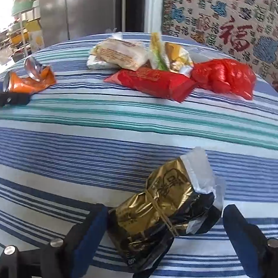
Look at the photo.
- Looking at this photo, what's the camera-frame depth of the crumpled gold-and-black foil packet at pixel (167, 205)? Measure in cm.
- 9.9 centimeters
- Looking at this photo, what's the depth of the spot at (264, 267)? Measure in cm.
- 5.0 centimeters
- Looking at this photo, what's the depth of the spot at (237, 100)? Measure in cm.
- 23.0 centimeters
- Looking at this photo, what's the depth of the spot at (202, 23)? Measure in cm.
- 56.1 centimeters
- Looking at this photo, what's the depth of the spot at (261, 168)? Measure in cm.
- 15.1 centimeters
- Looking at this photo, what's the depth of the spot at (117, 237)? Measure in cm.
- 10.8 centimeters
